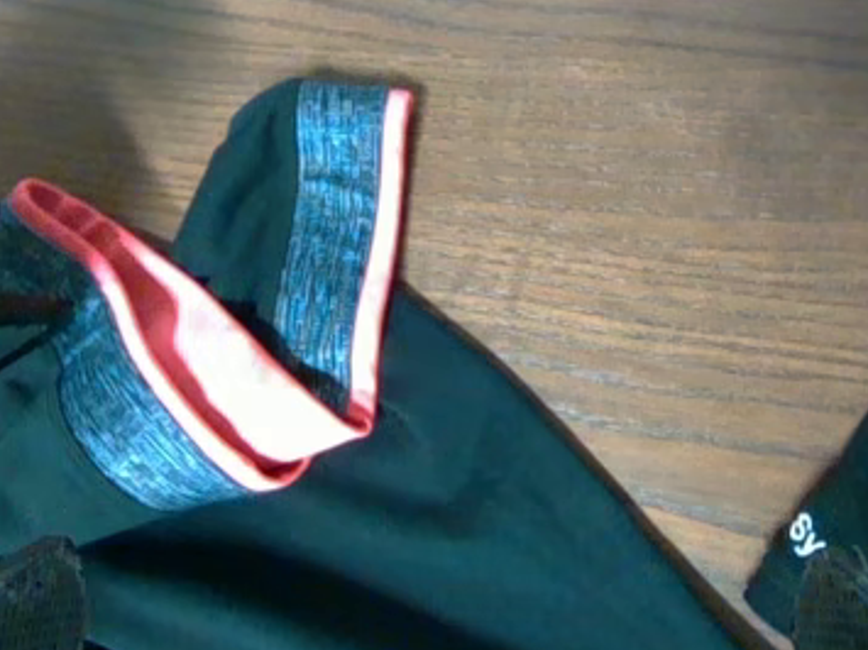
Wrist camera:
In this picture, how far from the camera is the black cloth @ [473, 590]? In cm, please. 31
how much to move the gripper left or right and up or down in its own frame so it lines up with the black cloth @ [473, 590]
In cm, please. 1 right, 15 down
